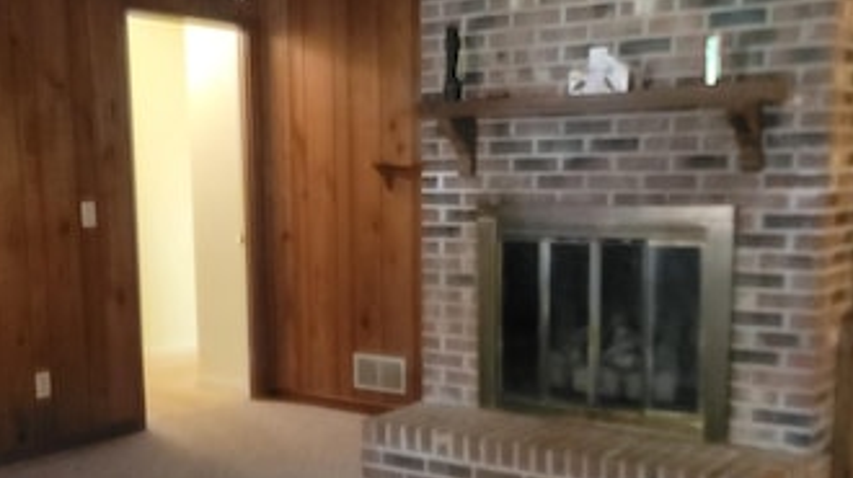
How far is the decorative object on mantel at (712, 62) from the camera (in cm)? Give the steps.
Edges: (713, 32), (712, 86)
Real size ≈ 17.3 cm
Size in pixels = √((713 - 712)² + (86 - 32)²) = 54 px
Focal length ≈ 1010 px
Depth = focal length · real size / size in pixels = 1010 · 17.3 / 54 = 323.6 cm
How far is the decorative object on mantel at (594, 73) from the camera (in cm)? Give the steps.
Edges: (568, 74), (630, 74)
Real size ≈ 22.0 cm
Size in pixels = 630 - 568 = 62 px
Depth = focal length · real size / size in pixels = 1010 · 22.0 / 62 = 358.4 cm
